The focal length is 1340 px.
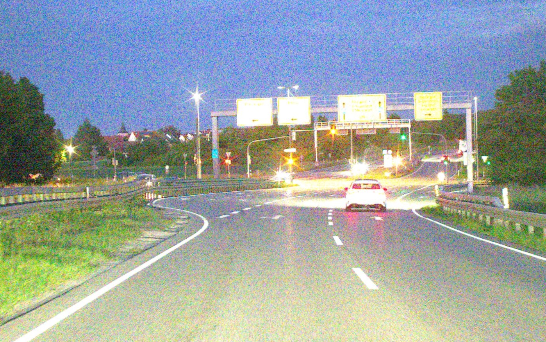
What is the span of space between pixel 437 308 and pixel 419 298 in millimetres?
1270

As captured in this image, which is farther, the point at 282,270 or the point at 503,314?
the point at 282,270

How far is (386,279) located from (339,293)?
2332 mm

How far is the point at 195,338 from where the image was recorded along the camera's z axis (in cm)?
1230

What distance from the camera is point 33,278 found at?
18.1m

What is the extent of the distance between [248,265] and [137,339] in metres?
9.90

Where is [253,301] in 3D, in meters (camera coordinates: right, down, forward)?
(-0.23, 1.54, 15.90)

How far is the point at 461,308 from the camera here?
1494 cm

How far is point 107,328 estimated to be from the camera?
43.1ft

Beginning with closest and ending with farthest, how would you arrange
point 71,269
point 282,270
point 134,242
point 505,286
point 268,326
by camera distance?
point 268,326, point 505,286, point 71,269, point 282,270, point 134,242

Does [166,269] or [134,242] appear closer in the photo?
[166,269]

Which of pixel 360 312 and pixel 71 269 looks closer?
pixel 360 312

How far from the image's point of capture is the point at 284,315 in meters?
14.2

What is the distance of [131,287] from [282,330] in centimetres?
534

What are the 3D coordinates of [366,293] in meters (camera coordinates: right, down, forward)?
(1.19, 1.53, 16.88)

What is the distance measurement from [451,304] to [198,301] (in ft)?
9.87

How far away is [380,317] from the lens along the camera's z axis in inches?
550

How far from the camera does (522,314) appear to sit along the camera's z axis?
1425 cm

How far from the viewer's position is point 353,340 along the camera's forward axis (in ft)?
39.6

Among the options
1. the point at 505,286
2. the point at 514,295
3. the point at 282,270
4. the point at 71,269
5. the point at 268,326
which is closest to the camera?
the point at 268,326

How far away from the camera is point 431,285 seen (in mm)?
18156

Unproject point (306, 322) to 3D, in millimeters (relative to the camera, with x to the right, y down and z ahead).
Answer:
(343, 1527, 13579)

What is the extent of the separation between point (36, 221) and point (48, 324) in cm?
1893
